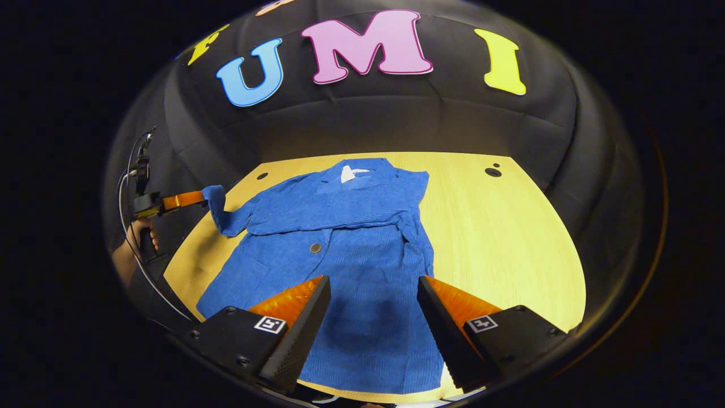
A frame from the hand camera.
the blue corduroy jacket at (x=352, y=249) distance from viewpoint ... 307 millimetres.
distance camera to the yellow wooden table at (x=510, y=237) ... 266 millimetres.
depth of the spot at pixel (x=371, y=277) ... 259 millimetres.
